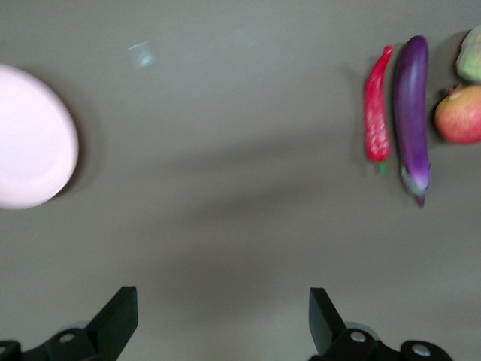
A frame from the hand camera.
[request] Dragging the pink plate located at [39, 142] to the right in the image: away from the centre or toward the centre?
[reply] toward the centre
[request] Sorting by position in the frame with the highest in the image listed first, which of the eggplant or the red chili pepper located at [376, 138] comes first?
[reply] the eggplant
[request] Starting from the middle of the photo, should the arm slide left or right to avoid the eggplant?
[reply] left
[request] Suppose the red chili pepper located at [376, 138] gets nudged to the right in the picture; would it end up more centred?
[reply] no
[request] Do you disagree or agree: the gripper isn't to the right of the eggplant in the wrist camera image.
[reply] agree
